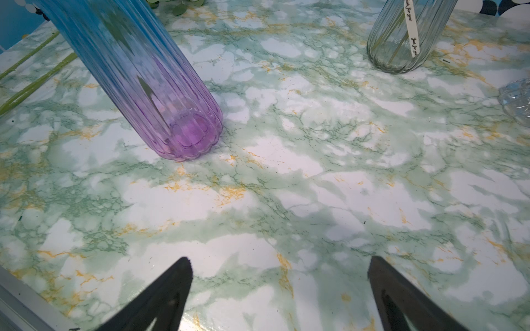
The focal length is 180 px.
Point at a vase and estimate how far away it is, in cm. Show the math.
Pixel: (116, 36)
Opposite edges: (103, 90), (170, 37)
Size in pixels = sqrt((170 - 103)^2 + (90 - 37)^2) = 85 px
True size ≈ 7.5 cm
Depth = focal length * true size / size in pixels = 180 * 7.5 / 85 = 15.9 cm
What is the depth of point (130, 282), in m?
0.203
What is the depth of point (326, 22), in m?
0.404
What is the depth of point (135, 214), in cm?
23.4
